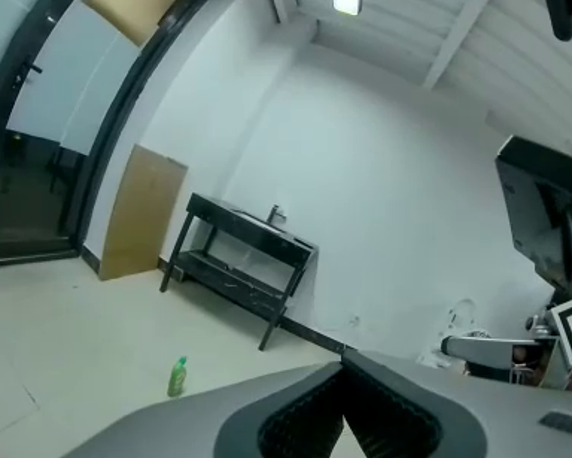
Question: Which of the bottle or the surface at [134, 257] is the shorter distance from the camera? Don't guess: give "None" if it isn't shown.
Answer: the bottle

